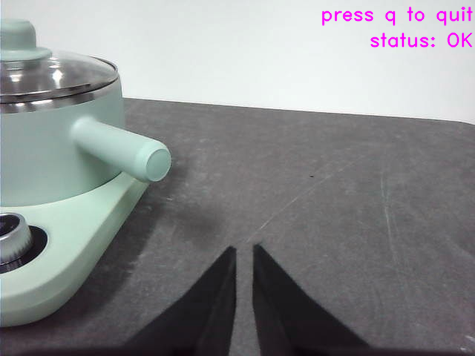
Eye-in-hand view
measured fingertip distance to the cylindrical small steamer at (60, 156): 211 mm
